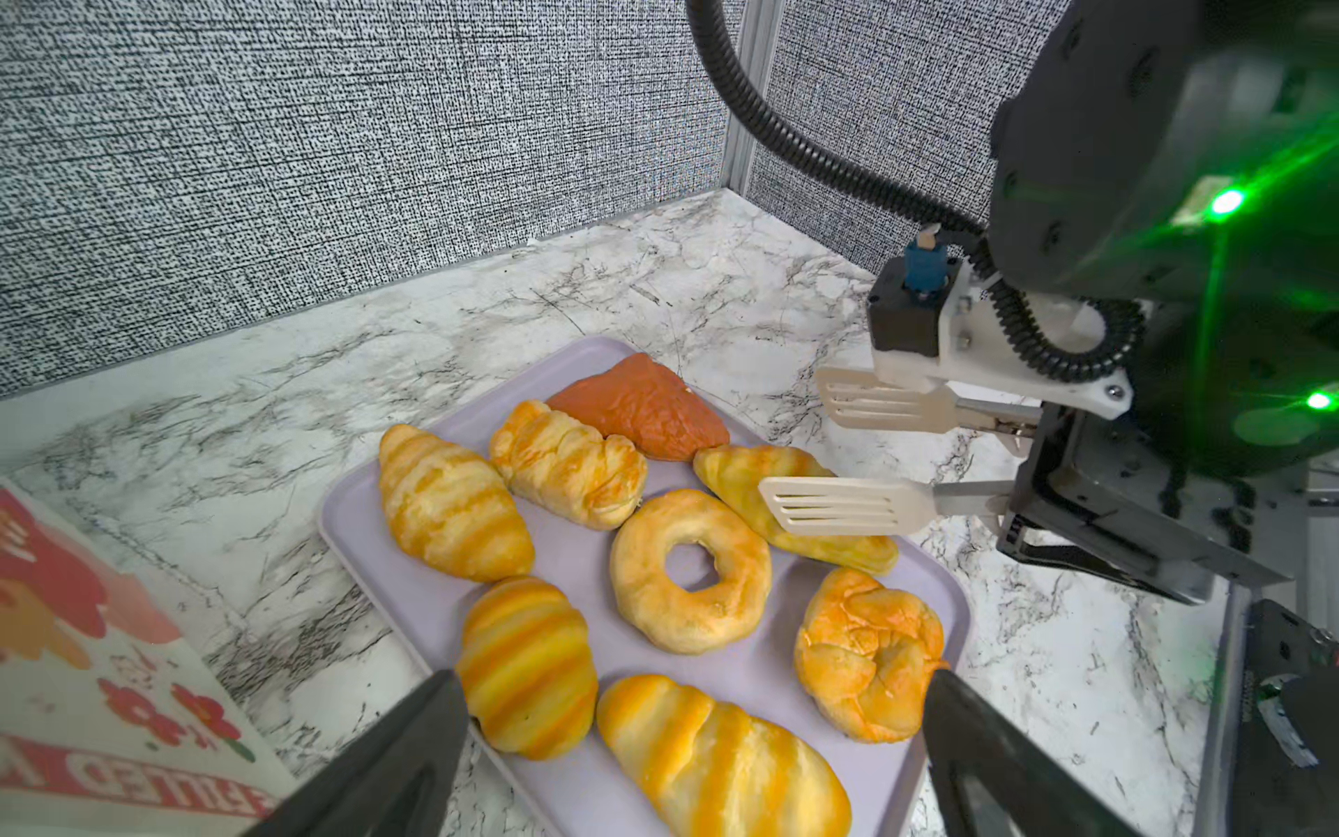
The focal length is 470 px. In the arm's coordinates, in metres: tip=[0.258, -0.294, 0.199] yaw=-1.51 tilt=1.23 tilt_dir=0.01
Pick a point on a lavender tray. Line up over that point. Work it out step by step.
Lavender tray: at (579, 792)
Going straight down, the gripper lands at: (633, 824)
Gap right in the picture ~ -0.028 m
Gap up in the picture ~ 0.012 m
Picture right, in the arm's axes = (cos(yaw), sin(yaw)) = (cos(-1.51), sin(-1.51)) = (0.061, -0.998)
Picture up, in the arm's axes = (-sin(yaw), cos(yaw)) = (0.998, 0.061)
Move = gap right * picture right + gap up * picture up = -0.028 * (0.061, -0.998) + 0.012 * (0.998, 0.061) = (0.010, 0.029) m
New position = tip + move = (0.258, -0.294) + (0.010, 0.029) = (0.268, -0.265) m
Distance to move = sqrt(0.010**2 + 0.029**2) = 0.031 m
Lined up before the move (within 0.02 m)? 0.031 >= 0.02, so no
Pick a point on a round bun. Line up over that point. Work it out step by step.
Round bun: at (690, 623)
Going straight down, the gripper lands at: (633, 824)
Gap right in the picture ~ 0.026 m
Gap up in the picture ~ 0.083 m
Picture right, in the arm's axes = (cos(yaw), sin(yaw)) = (cos(-1.51), sin(-1.51)) = (0.061, -0.998)
Picture up, in the arm's axes = (-sin(yaw), cos(yaw)) = (0.998, 0.061)
Move = gap right * picture right + gap up * picture up = 0.026 * (0.061, -0.998) + 0.083 * (0.998, 0.061) = (0.084, -0.021) m
New position = tip + move = (0.258, -0.294) + (0.084, -0.021) = (0.342, -0.315) m
Distance to move = sqrt(0.084**2 + (-0.021)**2) = 0.087 m
Lined up before the move (within 0.02 m)? 0.087 >= 0.02, so no
